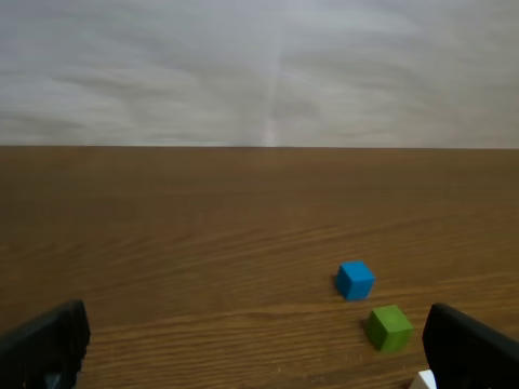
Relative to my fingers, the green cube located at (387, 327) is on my right.
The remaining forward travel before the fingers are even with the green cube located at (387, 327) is 154 mm.
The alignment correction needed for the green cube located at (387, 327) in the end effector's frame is 107 mm right and 162 mm down.
